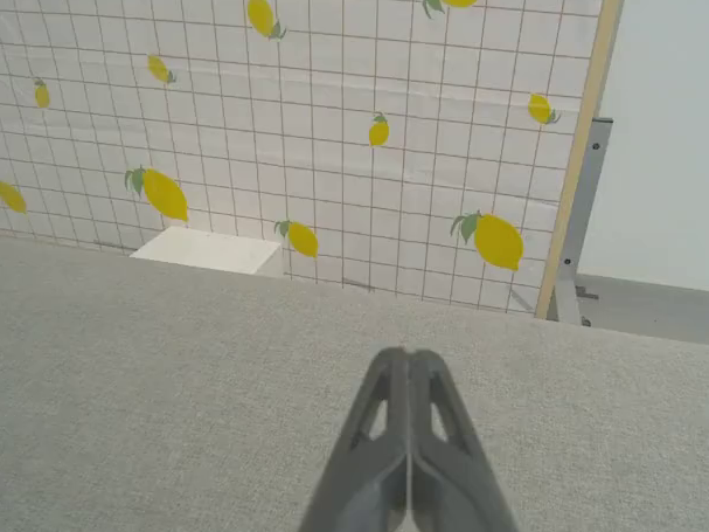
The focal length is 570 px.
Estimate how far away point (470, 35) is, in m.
0.732
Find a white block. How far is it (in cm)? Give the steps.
Location: (187, 247)
Endpoints: (150, 241), (282, 260)
Apparent size = sqrt((282 - 150)^2 + (260 - 241)^2) = 133 px
Actual size: about 22.5 cm
Depth = focal length * actual size / apparent size = 570 * 22.5 / 133 = 96.4 cm
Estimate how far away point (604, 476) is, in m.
0.300
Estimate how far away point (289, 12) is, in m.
0.771
